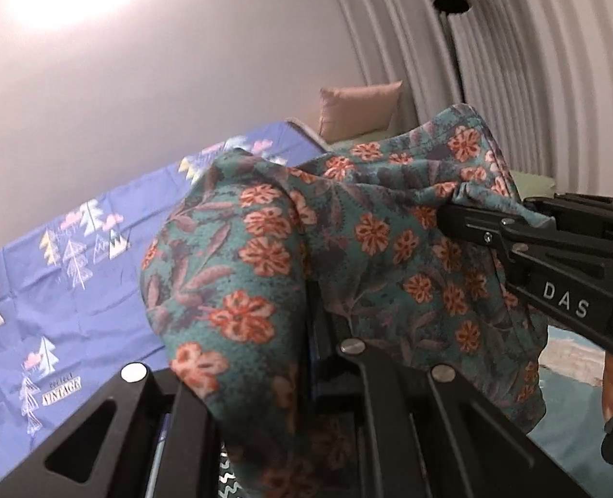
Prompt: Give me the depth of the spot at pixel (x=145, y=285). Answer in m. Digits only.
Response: 0.096

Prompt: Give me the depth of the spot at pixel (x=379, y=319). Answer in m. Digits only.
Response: 0.119

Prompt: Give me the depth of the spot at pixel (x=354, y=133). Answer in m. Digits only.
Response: 1.179

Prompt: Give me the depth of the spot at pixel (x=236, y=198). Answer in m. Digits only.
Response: 0.104

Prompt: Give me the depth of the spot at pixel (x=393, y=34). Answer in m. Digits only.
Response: 1.040

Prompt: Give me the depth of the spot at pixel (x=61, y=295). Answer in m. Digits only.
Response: 0.699

